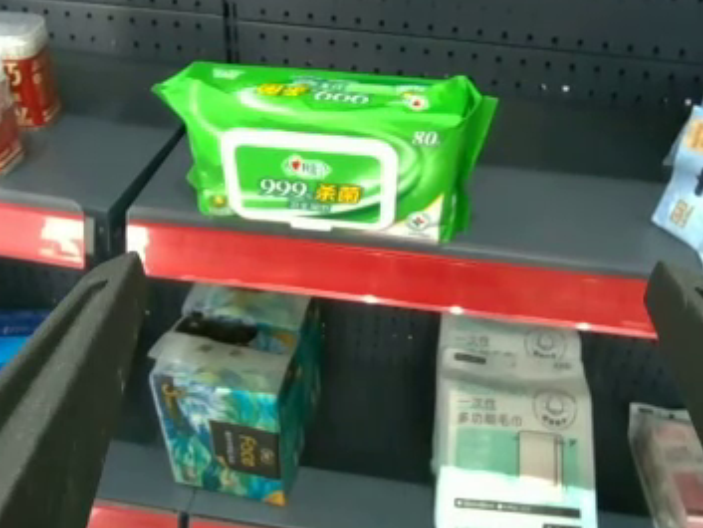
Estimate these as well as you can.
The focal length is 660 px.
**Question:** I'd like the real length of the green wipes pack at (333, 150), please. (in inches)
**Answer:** about 7.3 inches

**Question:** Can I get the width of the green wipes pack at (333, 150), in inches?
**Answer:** about 4.1 inches

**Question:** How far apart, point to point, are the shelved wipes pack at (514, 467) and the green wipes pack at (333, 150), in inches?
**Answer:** about 17.6 inches

